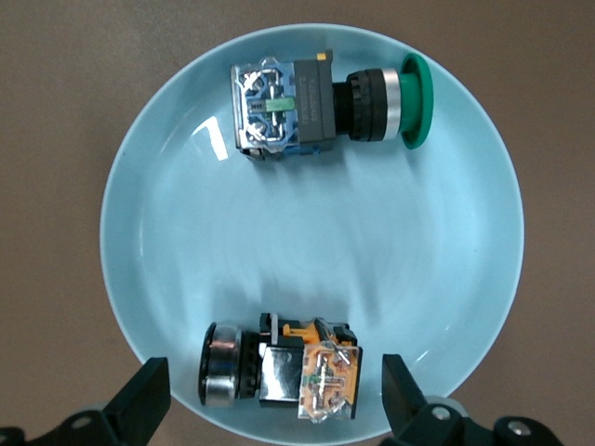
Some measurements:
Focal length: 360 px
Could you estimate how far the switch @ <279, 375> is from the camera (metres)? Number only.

0.15

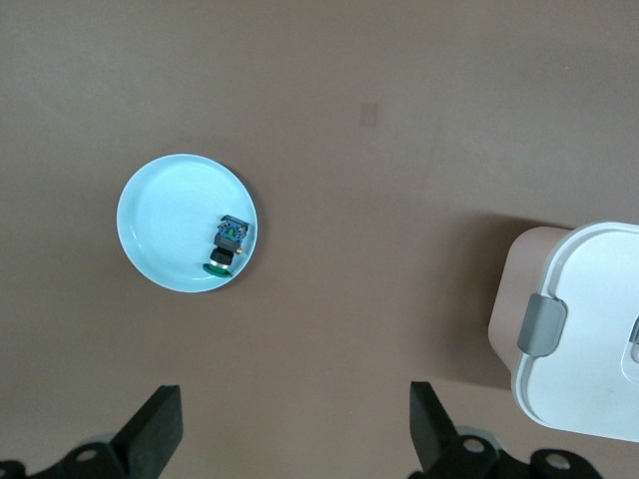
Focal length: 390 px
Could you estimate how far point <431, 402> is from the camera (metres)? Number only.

0.13

